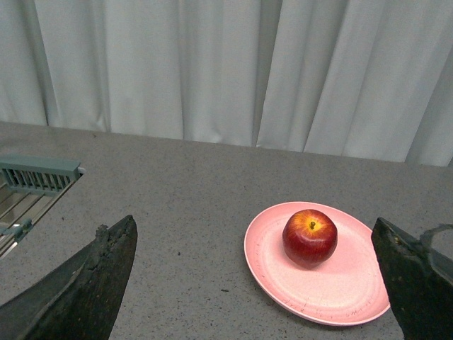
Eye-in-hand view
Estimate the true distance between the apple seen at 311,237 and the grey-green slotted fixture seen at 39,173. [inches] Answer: 24.0 inches
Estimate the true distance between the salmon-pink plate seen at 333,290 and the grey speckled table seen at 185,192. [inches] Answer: 12.8 inches
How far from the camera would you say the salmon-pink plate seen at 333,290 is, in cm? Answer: 39.9 centimetres
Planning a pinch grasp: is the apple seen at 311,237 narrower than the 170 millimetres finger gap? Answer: yes
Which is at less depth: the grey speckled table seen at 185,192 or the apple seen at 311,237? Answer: the apple
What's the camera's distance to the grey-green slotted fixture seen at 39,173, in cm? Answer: 64.5 centimetres
